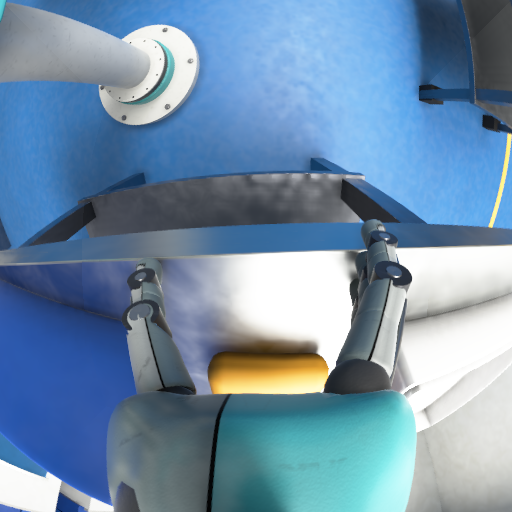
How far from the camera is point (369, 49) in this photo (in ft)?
1.861

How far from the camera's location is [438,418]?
291 millimetres

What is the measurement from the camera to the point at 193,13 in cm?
49.8

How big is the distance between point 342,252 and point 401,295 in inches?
2.52

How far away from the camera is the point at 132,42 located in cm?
46.5

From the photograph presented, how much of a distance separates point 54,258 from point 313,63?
40.01 inches

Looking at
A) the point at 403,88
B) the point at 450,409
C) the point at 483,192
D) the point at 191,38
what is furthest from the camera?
the point at 483,192

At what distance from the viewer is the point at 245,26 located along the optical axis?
1.809 ft

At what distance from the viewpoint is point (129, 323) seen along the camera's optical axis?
0.248 ft

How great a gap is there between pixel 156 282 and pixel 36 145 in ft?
5.157

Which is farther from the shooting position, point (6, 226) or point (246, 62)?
point (6, 226)

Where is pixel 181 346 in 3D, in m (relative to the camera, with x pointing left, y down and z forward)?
(0.064, 0.078, 0.173)

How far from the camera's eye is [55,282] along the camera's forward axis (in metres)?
0.140

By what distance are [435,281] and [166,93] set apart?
100.0 centimetres

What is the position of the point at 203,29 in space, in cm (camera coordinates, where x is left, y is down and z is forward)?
(21.6, -93.0, 55.2)

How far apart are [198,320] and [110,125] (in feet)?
3.626

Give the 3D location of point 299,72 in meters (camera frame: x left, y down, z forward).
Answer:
(-0.175, -0.739, 0.668)

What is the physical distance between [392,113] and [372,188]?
65.6 cm

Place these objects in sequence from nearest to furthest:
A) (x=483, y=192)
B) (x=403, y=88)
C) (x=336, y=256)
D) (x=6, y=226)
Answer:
(x=336, y=256) < (x=403, y=88) < (x=483, y=192) < (x=6, y=226)

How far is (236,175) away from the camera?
54.0 centimetres

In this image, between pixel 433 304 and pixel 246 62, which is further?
pixel 246 62

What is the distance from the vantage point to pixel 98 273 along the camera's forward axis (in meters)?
0.132
